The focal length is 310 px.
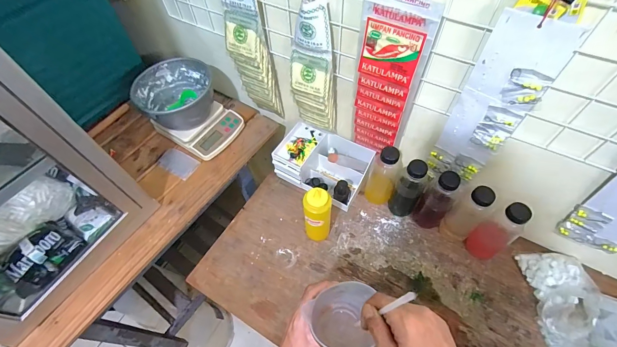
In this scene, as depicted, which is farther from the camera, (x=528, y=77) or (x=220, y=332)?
(x=220, y=332)

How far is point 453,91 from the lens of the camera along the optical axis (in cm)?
54.9

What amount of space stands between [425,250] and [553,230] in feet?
0.90

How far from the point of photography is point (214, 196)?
784 mm

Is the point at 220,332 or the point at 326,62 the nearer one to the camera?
the point at 326,62

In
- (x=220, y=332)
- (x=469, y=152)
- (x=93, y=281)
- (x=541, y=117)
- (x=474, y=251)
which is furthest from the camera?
(x=220, y=332)

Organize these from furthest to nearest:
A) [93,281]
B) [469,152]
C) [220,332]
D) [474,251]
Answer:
1. [220,332]
2. [474,251]
3. [93,281]
4. [469,152]

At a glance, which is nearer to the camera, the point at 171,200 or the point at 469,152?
the point at 469,152

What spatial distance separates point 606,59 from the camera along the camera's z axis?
1.312 ft

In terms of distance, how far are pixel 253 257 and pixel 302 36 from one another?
0.51 meters

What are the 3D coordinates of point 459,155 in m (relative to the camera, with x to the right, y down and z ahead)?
(0.305, -0.037, 0.616)

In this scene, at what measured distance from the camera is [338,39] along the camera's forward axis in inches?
23.52

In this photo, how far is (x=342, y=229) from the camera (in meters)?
0.78

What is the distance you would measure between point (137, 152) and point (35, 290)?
0.39 m

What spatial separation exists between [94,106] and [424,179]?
36.53 inches

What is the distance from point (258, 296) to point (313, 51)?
0.54 m

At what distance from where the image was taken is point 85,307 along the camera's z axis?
2.040ft

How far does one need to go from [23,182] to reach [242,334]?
3.537ft

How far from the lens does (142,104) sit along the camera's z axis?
0.77 meters

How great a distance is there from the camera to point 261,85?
2.477ft

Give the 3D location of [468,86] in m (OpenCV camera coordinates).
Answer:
(0.263, -0.142, 0.503)

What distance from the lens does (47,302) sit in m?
0.59

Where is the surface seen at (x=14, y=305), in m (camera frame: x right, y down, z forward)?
(-0.579, 0.260, 0.601)
